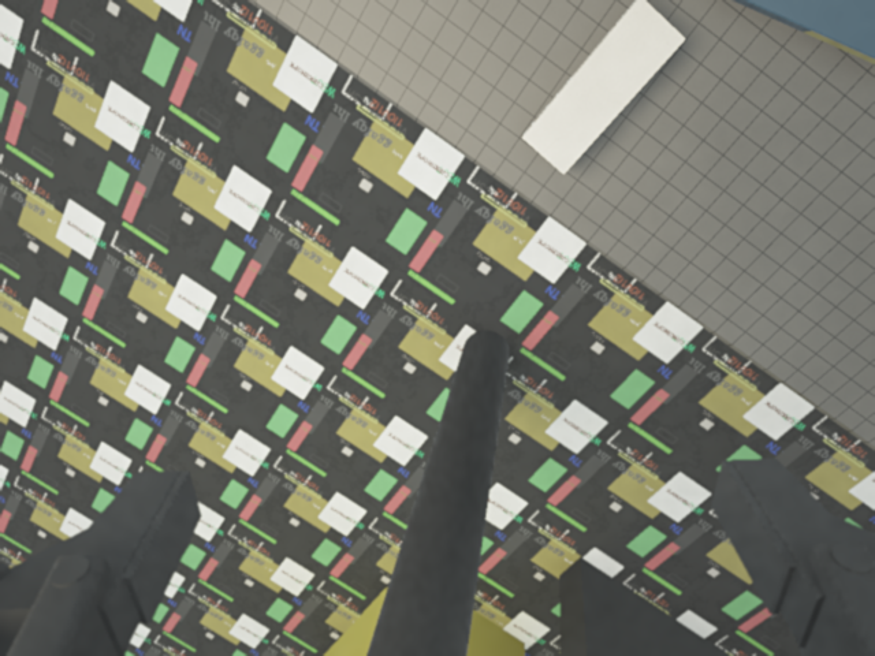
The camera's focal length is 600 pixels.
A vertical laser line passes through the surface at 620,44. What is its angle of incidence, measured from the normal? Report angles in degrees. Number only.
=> 0
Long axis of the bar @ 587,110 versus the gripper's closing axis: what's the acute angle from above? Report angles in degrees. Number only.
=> 50
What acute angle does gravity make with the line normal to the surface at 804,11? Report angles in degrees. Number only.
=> 0
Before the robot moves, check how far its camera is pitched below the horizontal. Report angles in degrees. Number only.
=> 65
